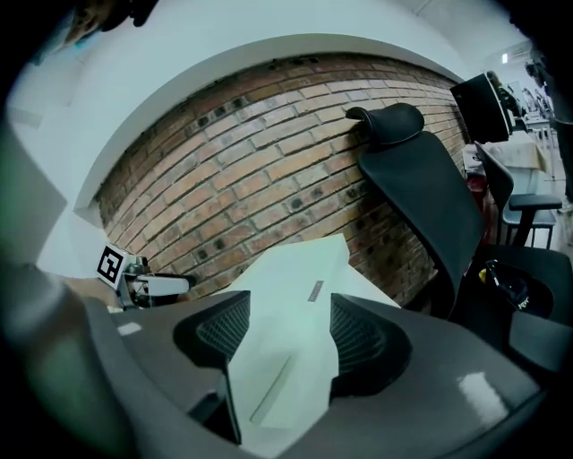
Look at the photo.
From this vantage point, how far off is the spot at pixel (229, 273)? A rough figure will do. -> 0.44 meters.
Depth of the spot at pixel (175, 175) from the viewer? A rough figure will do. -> The camera is 0.37 meters from the spot at pixel (175, 175).
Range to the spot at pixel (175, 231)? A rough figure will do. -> Its depth is about 0.40 meters.
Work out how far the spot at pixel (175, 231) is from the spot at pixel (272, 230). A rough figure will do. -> It's about 0.35 meters.
